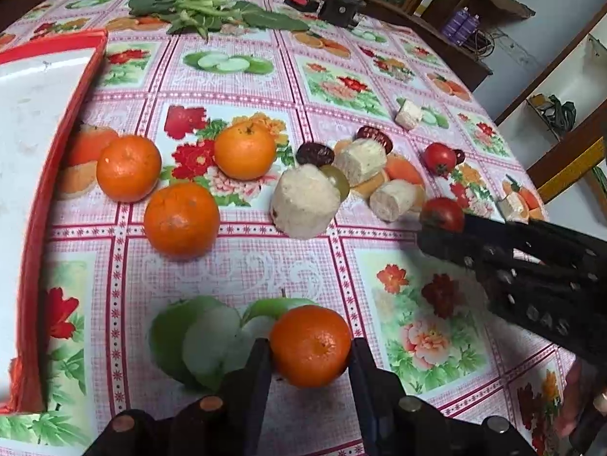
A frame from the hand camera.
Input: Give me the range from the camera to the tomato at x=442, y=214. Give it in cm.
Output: 16.6 cm
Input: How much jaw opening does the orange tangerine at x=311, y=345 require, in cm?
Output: 3.1 cm
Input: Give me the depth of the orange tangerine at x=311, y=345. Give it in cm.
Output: 10.6 cm
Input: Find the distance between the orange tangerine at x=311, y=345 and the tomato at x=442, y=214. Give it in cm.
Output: 11.7 cm
